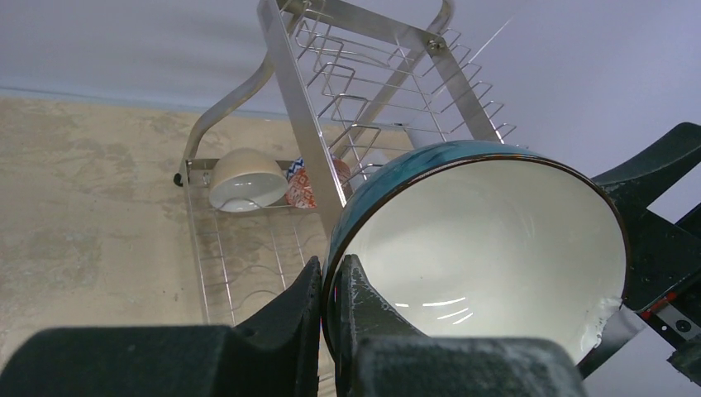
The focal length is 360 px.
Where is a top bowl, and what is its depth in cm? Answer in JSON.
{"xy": [480, 231], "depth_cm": 16.5}
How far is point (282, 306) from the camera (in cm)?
9.2
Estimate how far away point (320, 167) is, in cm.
25.3
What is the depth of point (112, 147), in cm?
54.0
